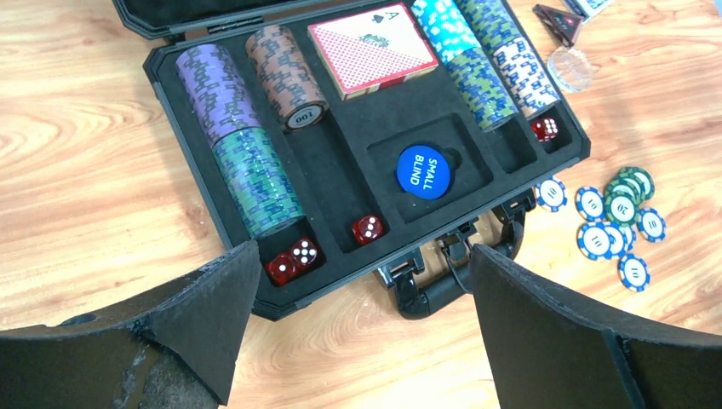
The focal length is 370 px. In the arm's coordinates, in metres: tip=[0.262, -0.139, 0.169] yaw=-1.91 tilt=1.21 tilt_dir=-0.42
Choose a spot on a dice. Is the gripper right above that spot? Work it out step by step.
Dice: pixel (367, 229)
Where the gripper would land: (326, 280)
Error right in the image ≈ 0.029 m
Error up in the image ≈ 0.039 m
Image right, in the arm's axes = (cos(yaw), sin(yaw)) = (cos(-1.91), sin(-1.91)) = (-0.333, -0.943)
Image up, in the arm's axes = (-sin(yaw), cos(yaw)) = (0.943, -0.333)
Move = error right × image right + error up × image up = 0.029 × (-0.333, -0.943) + 0.039 × (0.943, -0.333) = (0.027, -0.040) m
Target = tip + move = (0.262, -0.139) + (0.027, -0.040) = (0.289, -0.179) m
Distance to move = √(0.027² + (-0.040)²) = 0.048 m
Lined up (within 0.02 m)? 0.048 ≥ 0.02, so no
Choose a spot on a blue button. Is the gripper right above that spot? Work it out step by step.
Blue button: pixel (422, 168)
Where the gripper would land: (326, 280)
Error right in the image ≈ 0.078 m
Error up in the image ≈ 0.098 m
Image right, in the arm's axes = (cos(yaw), sin(yaw)) = (cos(-1.91), sin(-1.91)) = (-0.333, -0.943)
Image up, in the arm's axes = (-sin(yaw), cos(yaw)) = (0.943, -0.333)
Move = error right × image right + error up × image up = 0.078 × (-0.333, -0.943) + 0.098 × (0.943, -0.333) = (0.066, -0.106) m
Target = tip + move = (0.262, -0.139) + (0.066, -0.106) = (0.328, -0.245) m
Distance to move = √(0.066² + (-0.106)²) = 0.125 m
Lined up (within 0.02 m)? 0.125 ≥ 0.02, so no
